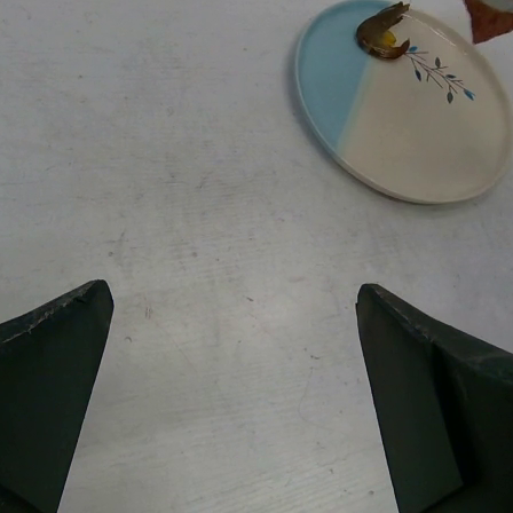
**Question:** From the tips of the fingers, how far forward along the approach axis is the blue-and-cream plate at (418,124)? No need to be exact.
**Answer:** 0.24 meters

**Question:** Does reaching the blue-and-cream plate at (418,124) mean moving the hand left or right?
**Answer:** right

